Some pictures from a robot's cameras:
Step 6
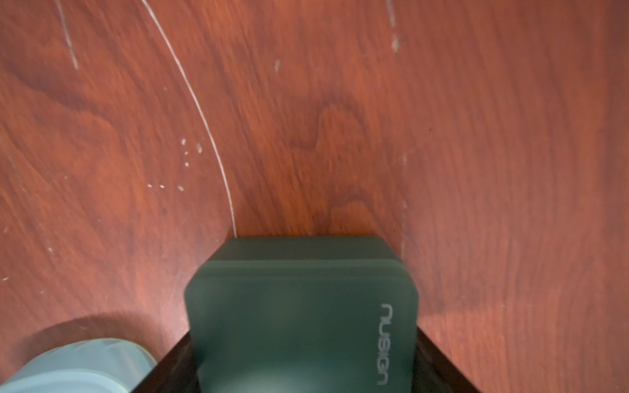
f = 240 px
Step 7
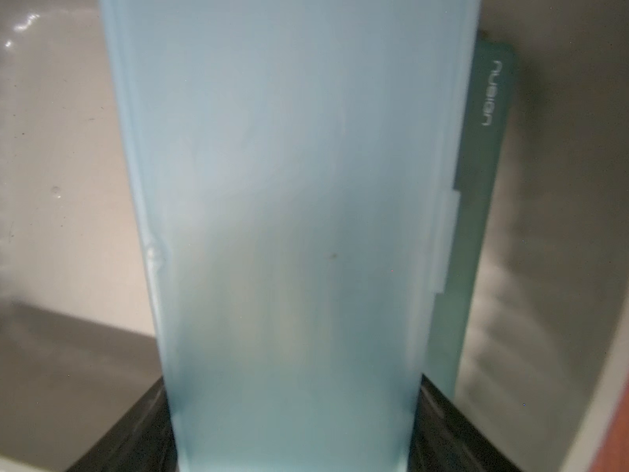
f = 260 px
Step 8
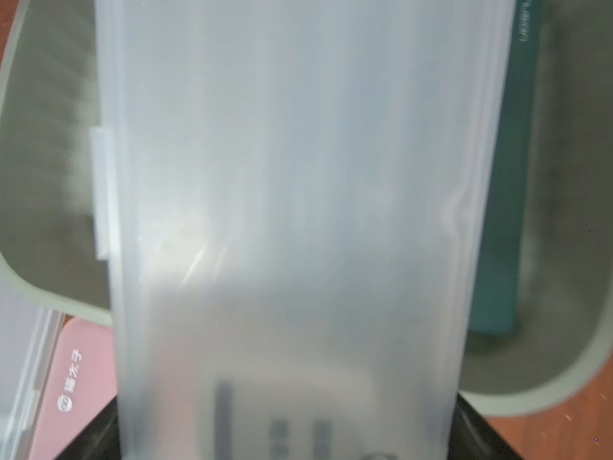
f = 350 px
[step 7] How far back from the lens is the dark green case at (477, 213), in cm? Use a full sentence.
The distance from the camera to the dark green case at (477, 213) is 11.8 cm.
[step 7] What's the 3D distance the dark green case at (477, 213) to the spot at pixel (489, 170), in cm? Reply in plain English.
Straight-line distance, the dark green case at (477, 213) to the spot at pixel (489, 170): 1.7 cm.
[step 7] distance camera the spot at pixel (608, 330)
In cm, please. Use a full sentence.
The scene depth at the spot at pixel (608, 330) is 10.4 cm.
